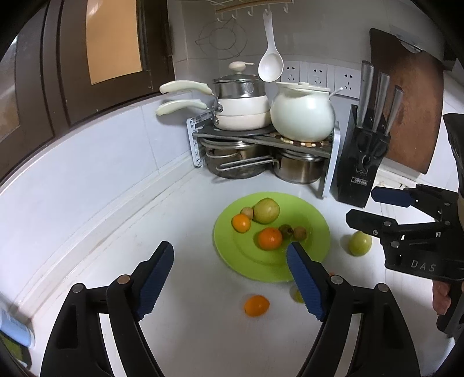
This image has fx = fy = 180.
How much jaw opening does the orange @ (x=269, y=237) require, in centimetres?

4.2

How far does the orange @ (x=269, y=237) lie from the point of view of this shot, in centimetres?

28.3

